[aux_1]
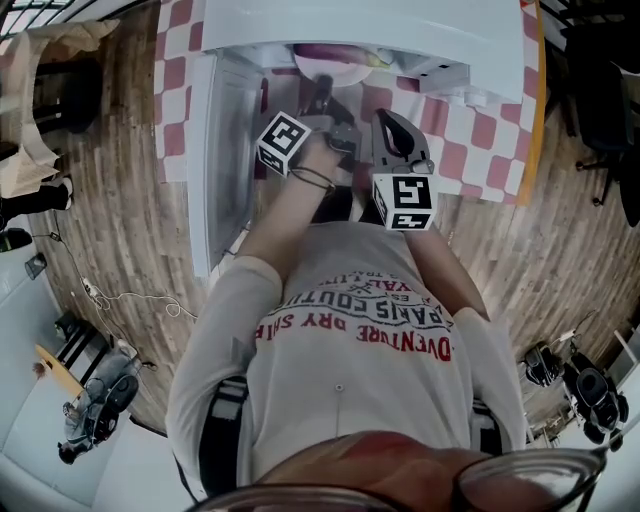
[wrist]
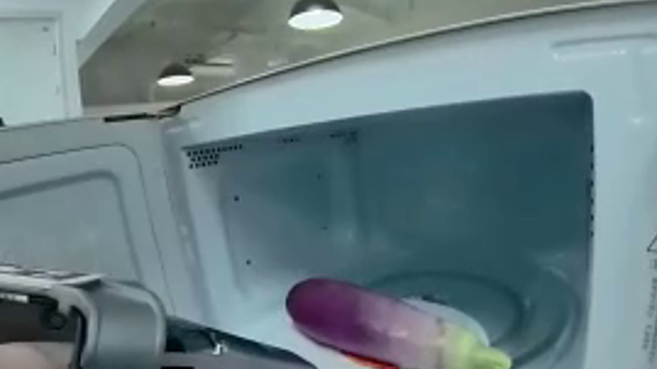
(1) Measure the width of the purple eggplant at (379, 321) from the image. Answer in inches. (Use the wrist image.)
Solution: 1.5 inches
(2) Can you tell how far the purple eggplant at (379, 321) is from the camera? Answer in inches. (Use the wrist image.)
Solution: 9.0 inches
